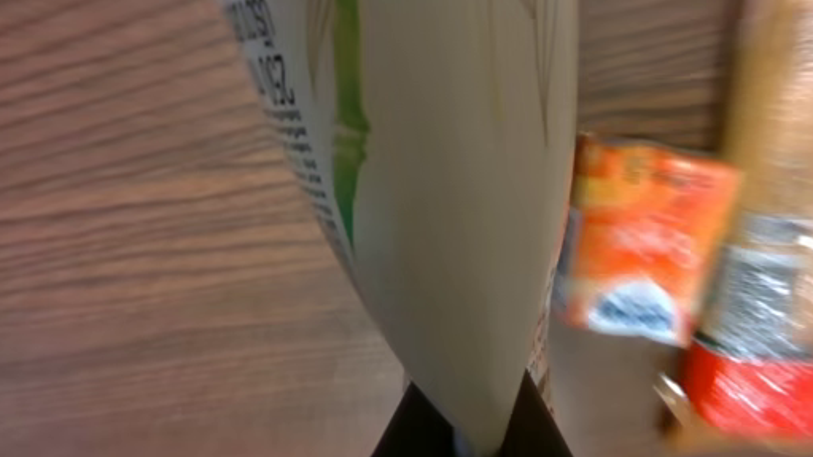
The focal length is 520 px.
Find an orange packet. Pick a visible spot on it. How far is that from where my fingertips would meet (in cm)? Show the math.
Where the fingertips would meet: at (481, 391), depth: about 9.5 cm
Orange packet: at (646, 236), depth: about 19.3 cm
Forward = object depth - fingertip depth = 19.3 - 9.5 = 9.8 cm
Right of the fingertips: about 6.2 cm
Down from the fingertips: about -2.2 cm
Total distance = sqrt(forward^2 + right^2 + down^2) = sqrt(9.8^2 + 6.2^2 + (-2.2)^2) = 11.8 cm
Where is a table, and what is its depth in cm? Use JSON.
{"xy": [121, 268], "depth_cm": 22.0}
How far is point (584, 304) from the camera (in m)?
0.20
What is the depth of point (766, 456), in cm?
26.9
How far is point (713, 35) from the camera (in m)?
0.19
